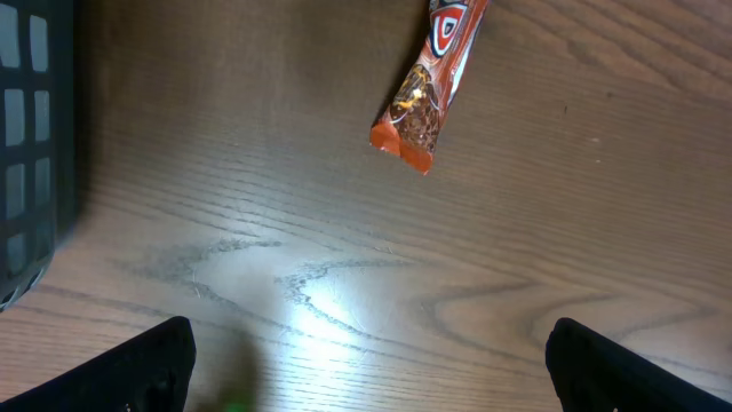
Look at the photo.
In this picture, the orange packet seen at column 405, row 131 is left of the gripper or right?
Right.
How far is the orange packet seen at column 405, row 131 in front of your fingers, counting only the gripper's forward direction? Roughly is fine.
Roughly 18 cm.
